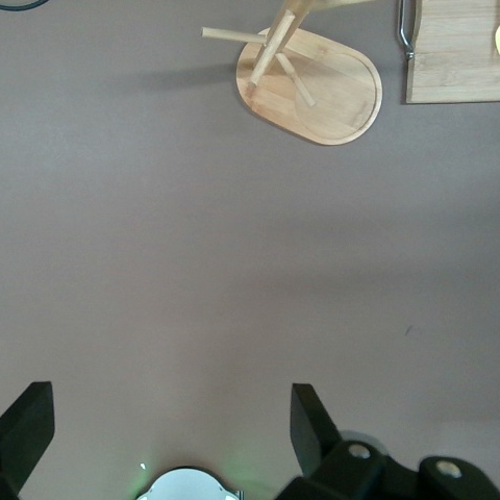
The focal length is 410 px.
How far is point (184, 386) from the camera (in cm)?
69.6
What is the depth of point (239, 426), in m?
0.710
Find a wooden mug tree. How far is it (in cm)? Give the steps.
Pixel: (322, 93)
Opposite edges: (236, 83), (372, 63)
Apparent size = sqrt((372 - 236)^2 + (83 - 63)^2) = 137 px
Physical size: about 19.6 cm
Distance = focal length * physical size / apparent size = 410 * 19.6 / 137 = 58.7 cm
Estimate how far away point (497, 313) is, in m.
0.660
